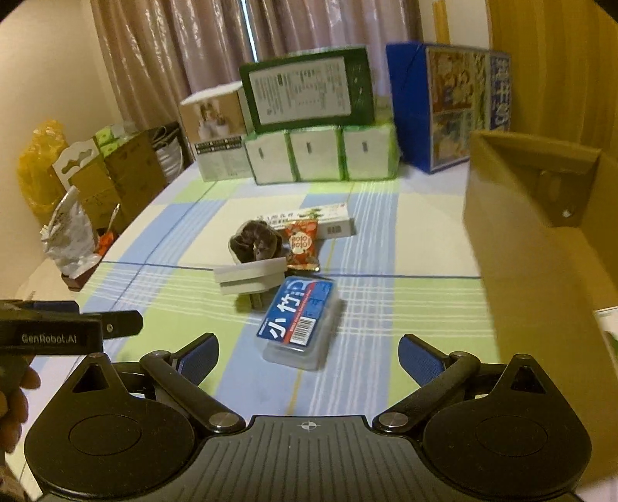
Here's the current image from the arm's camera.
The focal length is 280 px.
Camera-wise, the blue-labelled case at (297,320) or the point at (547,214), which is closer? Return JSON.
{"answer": "blue-labelled case at (297,320)"}

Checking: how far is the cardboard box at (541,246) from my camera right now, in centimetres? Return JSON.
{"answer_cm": 13.5}

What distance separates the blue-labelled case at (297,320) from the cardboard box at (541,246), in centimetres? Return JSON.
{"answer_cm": 19.4}

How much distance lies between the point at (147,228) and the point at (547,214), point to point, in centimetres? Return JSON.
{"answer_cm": 65.5}

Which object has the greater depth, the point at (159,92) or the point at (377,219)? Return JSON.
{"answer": "point at (159,92)"}

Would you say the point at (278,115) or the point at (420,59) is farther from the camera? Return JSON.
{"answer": "point at (278,115)"}

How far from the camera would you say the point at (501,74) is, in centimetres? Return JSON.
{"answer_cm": 37.5}

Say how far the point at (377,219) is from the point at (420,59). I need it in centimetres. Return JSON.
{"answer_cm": 25.9}

